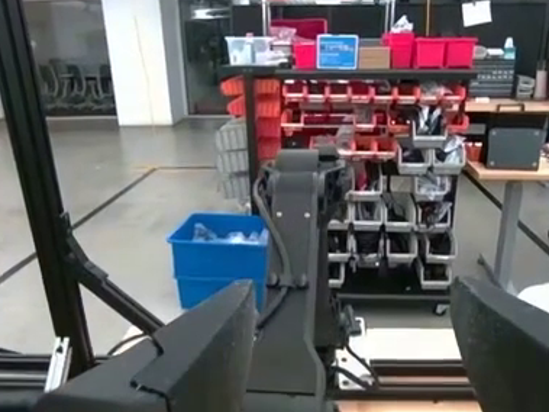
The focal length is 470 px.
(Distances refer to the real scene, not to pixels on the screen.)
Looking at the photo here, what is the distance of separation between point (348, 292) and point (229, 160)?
1037 millimetres

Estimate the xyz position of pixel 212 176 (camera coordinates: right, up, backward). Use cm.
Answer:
(-62.1, 29.8, -482.1)

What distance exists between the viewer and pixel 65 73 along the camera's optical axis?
19.656 ft

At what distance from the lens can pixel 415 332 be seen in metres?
0.847

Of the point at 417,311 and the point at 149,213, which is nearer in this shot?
the point at 417,311

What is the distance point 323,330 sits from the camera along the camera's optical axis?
0.604 metres

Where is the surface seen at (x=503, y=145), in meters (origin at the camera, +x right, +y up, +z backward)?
(1.096, 0.287, -2.169)

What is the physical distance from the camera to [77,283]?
2.220ft

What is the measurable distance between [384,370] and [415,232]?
1.779 meters

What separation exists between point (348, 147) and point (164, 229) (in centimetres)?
171.1

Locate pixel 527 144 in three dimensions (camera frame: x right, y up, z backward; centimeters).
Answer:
(121.7, 29.5, -216.6)

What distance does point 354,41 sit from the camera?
2.106 meters

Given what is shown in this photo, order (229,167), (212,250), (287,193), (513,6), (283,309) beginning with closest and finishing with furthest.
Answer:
(283,309) → (287,193) → (212,250) → (229,167) → (513,6)

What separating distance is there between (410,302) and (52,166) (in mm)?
2145

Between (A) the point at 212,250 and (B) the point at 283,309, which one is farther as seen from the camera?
(A) the point at 212,250

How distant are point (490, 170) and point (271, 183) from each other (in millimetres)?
2067

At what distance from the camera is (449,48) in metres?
2.177

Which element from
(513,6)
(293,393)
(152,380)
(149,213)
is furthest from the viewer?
(513,6)

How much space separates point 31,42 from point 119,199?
3.791 meters

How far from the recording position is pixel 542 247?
10.570ft

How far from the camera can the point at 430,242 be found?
2.448 meters

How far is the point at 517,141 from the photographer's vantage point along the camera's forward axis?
2.164 meters

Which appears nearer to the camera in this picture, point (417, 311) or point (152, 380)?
point (152, 380)
